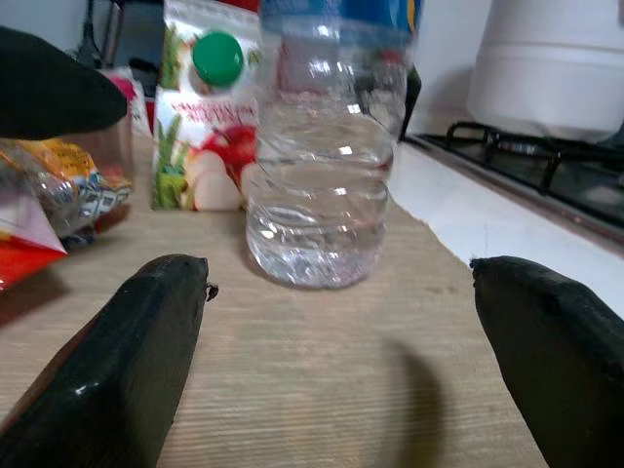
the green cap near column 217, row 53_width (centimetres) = 2.9
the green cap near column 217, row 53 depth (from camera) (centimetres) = 23.2
